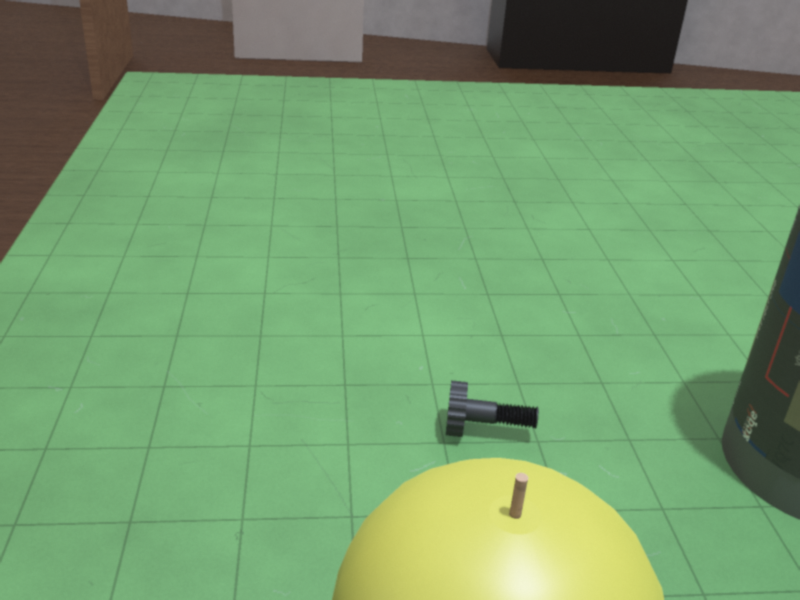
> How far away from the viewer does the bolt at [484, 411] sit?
28.4 cm
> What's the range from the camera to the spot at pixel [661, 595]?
17.5 cm
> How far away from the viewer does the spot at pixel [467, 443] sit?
28.8 cm
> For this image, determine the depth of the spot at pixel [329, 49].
314.6 cm
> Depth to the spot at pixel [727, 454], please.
28.7 cm
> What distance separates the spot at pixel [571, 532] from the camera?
16.6 cm
